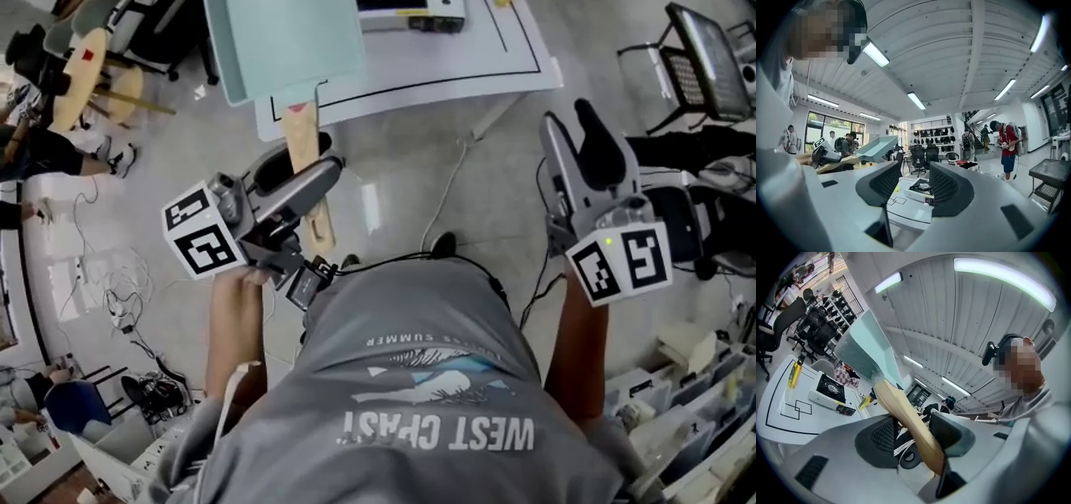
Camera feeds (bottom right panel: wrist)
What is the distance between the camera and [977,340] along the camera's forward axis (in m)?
1.217

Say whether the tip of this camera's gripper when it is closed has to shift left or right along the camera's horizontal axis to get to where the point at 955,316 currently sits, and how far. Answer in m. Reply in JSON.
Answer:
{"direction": "right", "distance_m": 0.842}

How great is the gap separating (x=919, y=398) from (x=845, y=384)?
431.8 centimetres

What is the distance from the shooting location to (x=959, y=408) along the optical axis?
438.6 cm

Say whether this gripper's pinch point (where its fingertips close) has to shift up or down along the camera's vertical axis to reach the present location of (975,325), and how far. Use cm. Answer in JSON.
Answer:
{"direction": "up", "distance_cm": 108.9}

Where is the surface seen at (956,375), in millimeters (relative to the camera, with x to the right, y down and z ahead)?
(1662, -105, 2695)

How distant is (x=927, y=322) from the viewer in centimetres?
176.9

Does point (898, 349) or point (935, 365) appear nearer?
point (935, 365)

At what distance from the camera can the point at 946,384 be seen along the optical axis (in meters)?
3.781

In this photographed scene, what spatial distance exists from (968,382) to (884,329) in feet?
15.241

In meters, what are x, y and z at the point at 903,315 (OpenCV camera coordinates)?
(-0.346, -2.104, 2.045)

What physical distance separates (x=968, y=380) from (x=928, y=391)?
293.5 centimetres

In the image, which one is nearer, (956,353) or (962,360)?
(956,353)

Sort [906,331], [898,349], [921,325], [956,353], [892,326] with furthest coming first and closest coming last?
[898,349] > [892,326] > [906,331] > [921,325] > [956,353]

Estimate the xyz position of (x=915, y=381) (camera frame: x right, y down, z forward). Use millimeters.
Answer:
(105, 268, 5321)

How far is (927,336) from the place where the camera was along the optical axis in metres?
2.123

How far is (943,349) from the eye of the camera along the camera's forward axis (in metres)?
2.210

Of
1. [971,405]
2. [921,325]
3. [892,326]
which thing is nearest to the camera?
[921,325]

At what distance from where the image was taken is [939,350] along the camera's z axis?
2369 millimetres

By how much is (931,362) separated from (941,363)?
0.514 meters

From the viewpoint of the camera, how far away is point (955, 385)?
8.290 feet

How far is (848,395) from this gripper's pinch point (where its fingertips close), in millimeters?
687

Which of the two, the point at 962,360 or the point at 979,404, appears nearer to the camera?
the point at 962,360

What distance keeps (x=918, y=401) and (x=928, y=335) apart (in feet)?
13.302

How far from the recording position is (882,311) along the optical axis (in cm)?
244.2

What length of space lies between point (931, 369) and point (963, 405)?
3262 mm

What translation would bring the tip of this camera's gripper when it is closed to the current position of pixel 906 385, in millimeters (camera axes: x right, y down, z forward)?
(-517, 476, 4970)
